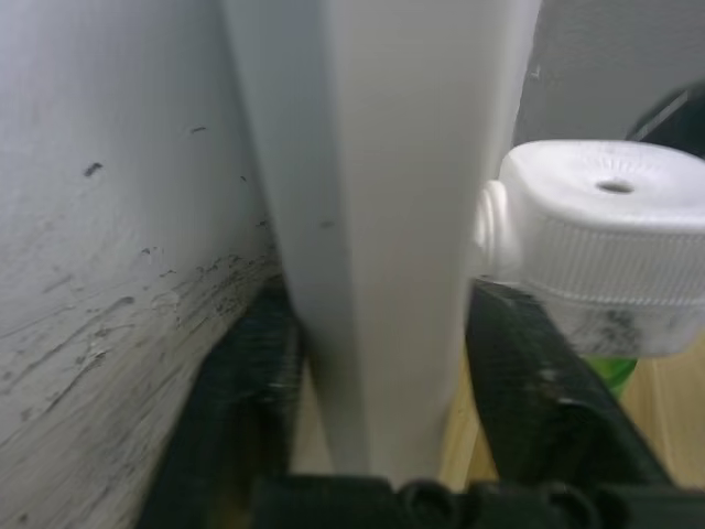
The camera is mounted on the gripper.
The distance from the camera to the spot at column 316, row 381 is 81 millimetres.
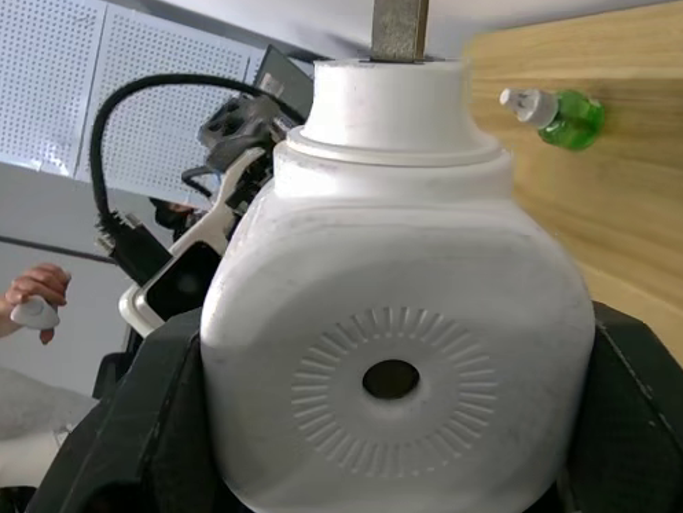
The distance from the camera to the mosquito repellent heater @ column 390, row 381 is 79 millimetres.
